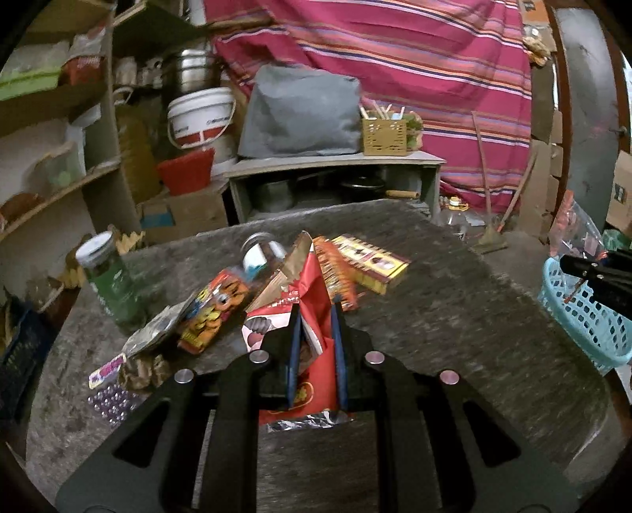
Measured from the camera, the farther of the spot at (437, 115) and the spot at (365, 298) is the spot at (437, 115).
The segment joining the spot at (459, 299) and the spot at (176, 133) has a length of 1097 mm.
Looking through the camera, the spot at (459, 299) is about 252 mm away.
